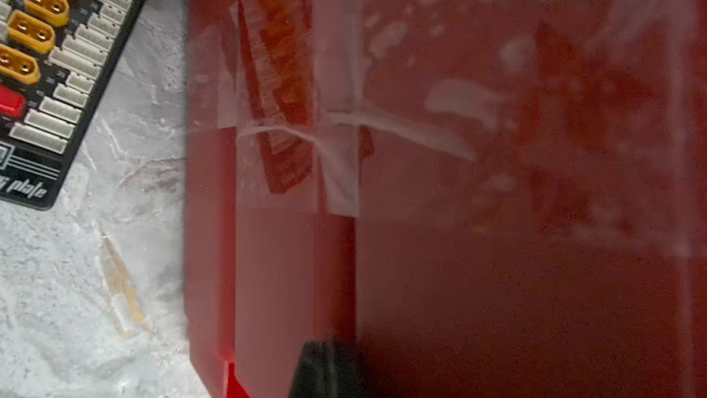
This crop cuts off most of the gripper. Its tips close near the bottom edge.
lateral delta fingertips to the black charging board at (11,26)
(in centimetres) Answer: left by 13.3 cm
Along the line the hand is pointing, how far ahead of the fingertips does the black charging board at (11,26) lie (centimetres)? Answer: 10.5 cm
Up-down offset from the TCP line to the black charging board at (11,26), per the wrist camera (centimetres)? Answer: up by 5.3 cm
